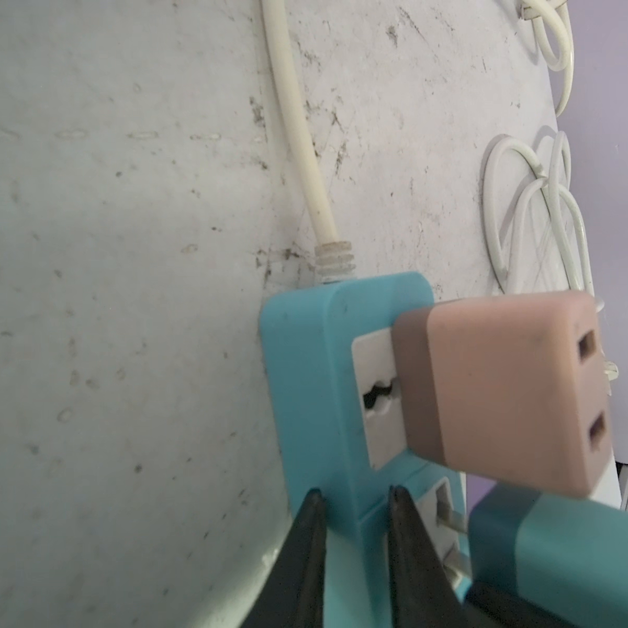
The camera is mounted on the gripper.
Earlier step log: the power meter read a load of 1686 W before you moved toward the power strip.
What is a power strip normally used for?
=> It is used to supply electricity to several plugged-in devices from one wall outlet.
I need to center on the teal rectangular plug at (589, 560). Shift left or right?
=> right
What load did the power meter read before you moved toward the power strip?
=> The power meter read a load of 1686 W.
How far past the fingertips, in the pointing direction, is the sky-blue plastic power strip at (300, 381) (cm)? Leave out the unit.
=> 1.6
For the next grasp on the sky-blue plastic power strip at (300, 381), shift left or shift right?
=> left
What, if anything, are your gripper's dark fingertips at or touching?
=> They are at the blue power strip
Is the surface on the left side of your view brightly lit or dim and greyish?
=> Dim and greyish
